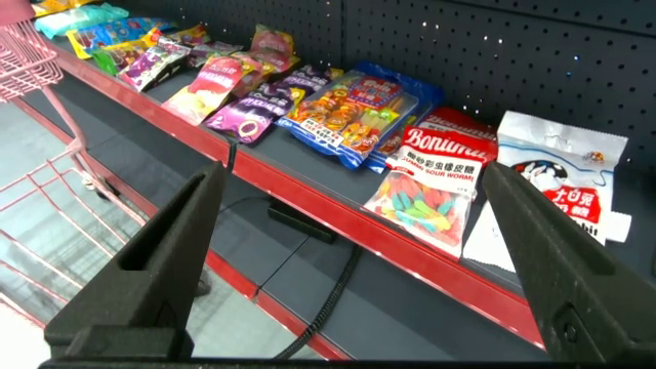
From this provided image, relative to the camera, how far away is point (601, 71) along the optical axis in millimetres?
450

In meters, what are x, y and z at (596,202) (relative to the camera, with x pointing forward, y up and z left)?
(0.387, -0.019, -0.300)

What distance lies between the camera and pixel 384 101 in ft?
1.790

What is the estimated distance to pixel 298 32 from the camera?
2.333 feet

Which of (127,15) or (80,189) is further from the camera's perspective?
(80,189)

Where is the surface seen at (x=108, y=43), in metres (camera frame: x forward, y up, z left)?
(0.790, 0.333, 0.520)

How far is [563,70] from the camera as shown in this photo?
47.1 cm

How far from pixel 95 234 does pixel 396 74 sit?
3.338ft

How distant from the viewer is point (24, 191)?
3.885 ft

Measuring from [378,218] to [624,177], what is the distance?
0.355 meters

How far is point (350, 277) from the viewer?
82.8 centimetres

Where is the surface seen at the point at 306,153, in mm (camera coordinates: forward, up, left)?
(515, 49, 35)

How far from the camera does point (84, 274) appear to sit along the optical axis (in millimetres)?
963

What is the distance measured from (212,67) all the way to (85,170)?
0.643 m

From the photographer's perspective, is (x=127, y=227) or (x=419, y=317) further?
(x=127, y=227)

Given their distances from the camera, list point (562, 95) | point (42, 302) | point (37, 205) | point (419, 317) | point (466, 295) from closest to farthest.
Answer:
point (466, 295) → point (562, 95) → point (419, 317) → point (42, 302) → point (37, 205)

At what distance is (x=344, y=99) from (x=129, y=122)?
1061mm

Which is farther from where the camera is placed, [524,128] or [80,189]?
[80,189]

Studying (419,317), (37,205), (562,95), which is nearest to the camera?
(562,95)

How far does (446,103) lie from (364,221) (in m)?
0.303

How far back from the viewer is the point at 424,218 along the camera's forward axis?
40.5 cm

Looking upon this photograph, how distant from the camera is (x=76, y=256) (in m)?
1.002

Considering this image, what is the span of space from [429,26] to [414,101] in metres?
0.121
